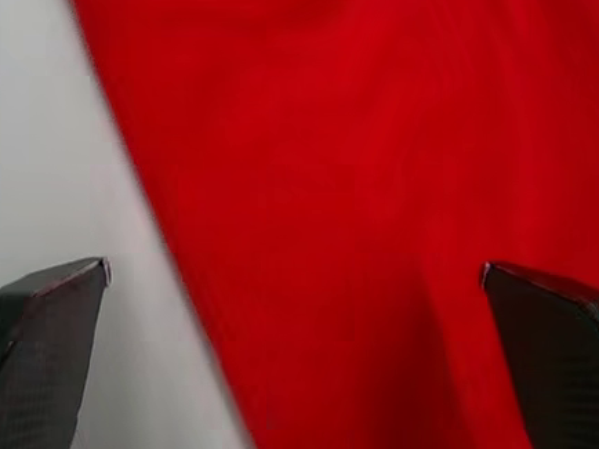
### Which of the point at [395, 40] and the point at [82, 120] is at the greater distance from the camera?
the point at [395, 40]

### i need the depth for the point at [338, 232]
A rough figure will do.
about 115 mm

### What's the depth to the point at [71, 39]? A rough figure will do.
about 124 mm

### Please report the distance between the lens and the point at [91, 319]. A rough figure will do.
about 85 mm

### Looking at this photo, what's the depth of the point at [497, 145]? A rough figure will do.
about 136 mm

